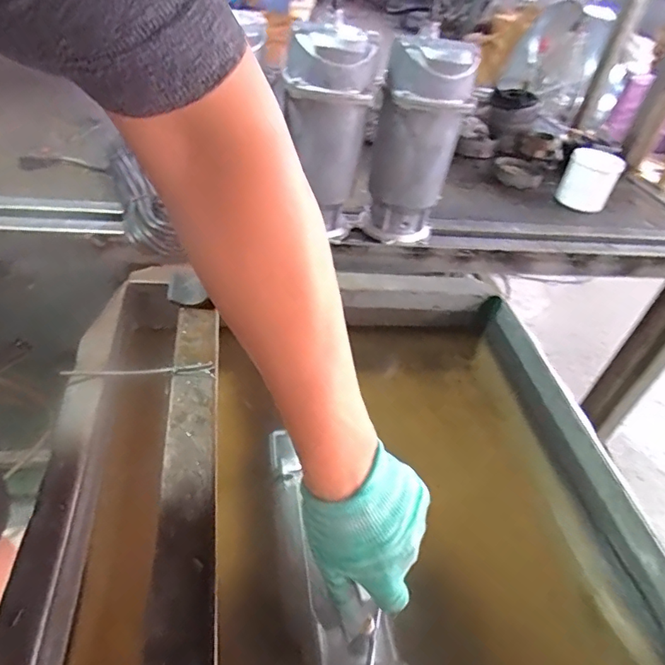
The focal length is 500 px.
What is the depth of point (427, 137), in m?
0.727
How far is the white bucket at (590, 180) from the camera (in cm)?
105.6
